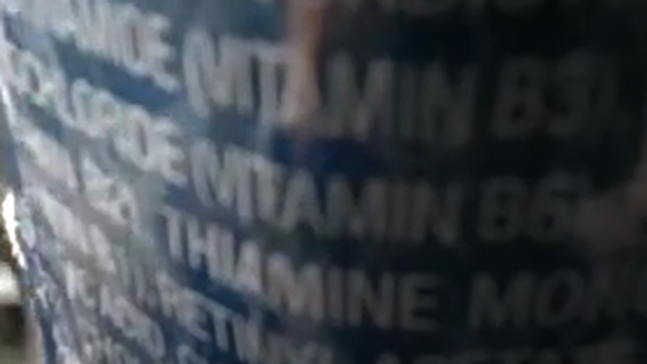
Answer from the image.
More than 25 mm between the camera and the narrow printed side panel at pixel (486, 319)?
Yes

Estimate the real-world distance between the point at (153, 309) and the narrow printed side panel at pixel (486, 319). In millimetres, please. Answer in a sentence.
From the point at (153, 309) to the narrow printed side panel at pixel (486, 319) it is 24 mm.

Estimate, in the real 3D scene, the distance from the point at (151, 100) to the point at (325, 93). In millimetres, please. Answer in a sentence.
Measured in 3D, the distance from the point at (151, 100) to the point at (325, 93) is 12 mm.

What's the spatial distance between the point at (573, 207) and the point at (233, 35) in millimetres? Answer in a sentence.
The segment joining the point at (573, 207) and the point at (233, 35) has a length of 24 mm.

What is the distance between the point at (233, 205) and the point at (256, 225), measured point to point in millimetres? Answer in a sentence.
A straight line from the point at (233, 205) to the point at (256, 225) would be 2 mm long.

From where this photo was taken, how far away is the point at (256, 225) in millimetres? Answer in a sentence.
The estimated depth of the point at (256, 225) from the camera is 49 mm.

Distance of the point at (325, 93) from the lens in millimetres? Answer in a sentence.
The point at (325, 93) is at a depth of 46 mm.

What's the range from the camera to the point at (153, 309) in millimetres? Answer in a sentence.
The distance from the camera to the point at (153, 309) is 54 mm.

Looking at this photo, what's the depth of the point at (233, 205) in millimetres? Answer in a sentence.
Seen from the camera, the point at (233, 205) lies at a depth of 50 mm.

